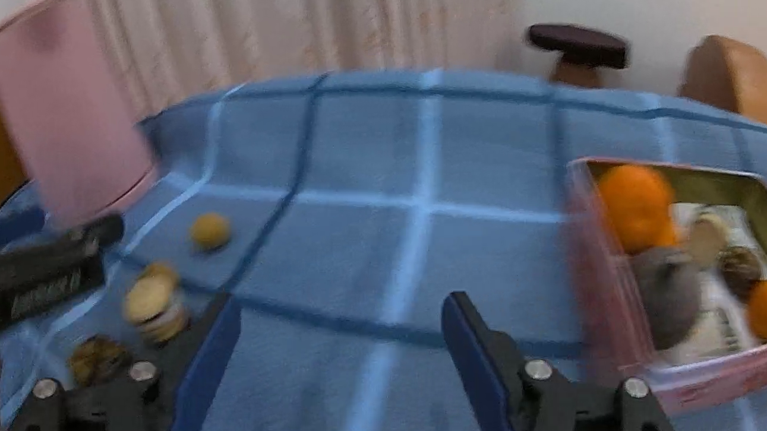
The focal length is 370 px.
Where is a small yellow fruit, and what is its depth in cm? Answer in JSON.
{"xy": [211, 228], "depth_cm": 23.8}
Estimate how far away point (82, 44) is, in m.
0.245
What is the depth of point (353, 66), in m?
1.317
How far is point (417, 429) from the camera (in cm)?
12.7
